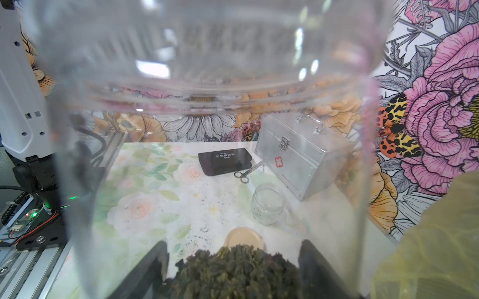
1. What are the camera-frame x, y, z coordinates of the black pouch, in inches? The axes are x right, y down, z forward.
[-2.2, 0.8, 22.0]
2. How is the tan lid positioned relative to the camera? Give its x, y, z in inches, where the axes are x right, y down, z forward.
[0.3, 6.4, 14.9]
